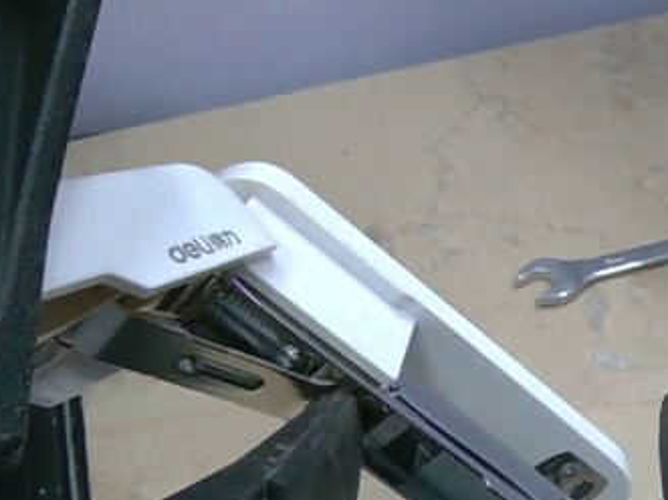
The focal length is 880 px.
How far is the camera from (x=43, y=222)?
0.10m

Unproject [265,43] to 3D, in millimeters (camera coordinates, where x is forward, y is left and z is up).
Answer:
(682, 46, 151)

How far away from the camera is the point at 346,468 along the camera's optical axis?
0.14m

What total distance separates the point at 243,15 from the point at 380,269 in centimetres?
54.0

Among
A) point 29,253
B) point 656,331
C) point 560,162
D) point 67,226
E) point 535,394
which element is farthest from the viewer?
point 560,162

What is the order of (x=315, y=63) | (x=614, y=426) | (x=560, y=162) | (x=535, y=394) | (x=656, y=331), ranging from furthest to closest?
(x=315, y=63)
(x=560, y=162)
(x=656, y=331)
(x=614, y=426)
(x=535, y=394)

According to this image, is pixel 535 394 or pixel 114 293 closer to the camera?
pixel 114 293

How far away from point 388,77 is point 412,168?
119mm

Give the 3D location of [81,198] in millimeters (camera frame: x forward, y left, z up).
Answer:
(123, 32, 6)

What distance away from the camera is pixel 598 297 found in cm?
45.1

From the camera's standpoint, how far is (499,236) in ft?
1.64

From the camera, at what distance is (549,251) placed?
486 millimetres

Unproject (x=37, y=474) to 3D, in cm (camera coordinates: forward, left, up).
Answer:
(41.8, 12.9, -10.1)

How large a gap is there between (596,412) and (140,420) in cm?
21.6

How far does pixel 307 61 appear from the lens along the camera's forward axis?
0.70 meters

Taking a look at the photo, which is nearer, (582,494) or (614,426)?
(582,494)

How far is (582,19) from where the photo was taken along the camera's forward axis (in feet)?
2.40

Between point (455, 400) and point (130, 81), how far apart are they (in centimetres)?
55.9

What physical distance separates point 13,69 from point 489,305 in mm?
370

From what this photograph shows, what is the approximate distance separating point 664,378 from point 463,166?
0.688 feet

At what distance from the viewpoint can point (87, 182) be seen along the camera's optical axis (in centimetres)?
12.6

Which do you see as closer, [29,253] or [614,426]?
[29,253]

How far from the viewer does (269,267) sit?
14.2 cm
